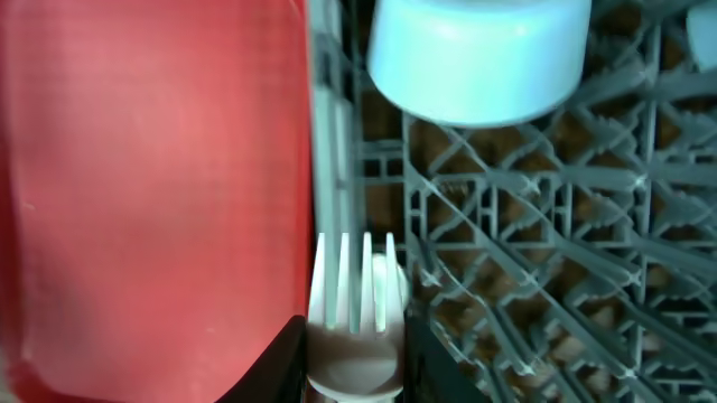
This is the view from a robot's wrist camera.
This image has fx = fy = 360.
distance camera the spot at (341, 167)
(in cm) around 21 cm
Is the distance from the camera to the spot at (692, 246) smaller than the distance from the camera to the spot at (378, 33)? nope
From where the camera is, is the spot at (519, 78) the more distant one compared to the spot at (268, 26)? nope
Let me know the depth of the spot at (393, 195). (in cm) around 28 cm
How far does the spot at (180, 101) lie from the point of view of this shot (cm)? around 30 cm
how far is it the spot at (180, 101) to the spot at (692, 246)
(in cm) around 41 cm
